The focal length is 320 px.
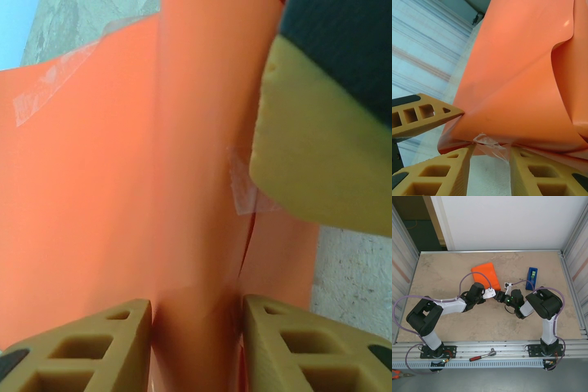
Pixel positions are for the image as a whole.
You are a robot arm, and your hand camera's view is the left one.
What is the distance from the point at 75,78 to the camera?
0.453 ft

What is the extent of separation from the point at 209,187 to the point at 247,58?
36 millimetres

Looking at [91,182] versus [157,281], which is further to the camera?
[91,182]

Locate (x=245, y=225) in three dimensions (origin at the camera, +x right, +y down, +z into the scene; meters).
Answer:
(0.013, 0.008, 0.083)

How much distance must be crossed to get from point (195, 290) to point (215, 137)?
0.04 metres

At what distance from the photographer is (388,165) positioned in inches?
1.41

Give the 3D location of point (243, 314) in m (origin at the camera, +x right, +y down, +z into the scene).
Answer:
(0.013, 0.032, 0.086)

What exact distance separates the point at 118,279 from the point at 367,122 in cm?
9.2

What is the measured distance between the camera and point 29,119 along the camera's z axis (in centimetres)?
15.5

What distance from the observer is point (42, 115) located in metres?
0.15

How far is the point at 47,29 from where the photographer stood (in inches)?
13.81

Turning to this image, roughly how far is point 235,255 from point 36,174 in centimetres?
10.9

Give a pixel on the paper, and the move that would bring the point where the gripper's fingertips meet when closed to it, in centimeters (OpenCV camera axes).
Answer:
(81, 180), offset (-4.5, -4.0, 3.3)

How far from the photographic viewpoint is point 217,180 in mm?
80

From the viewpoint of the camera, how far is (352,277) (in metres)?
0.12

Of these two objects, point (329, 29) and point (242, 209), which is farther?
point (242, 209)

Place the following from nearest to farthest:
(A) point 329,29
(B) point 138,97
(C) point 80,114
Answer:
(A) point 329,29
(B) point 138,97
(C) point 80,114

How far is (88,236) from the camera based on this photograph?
12.0 centimetres
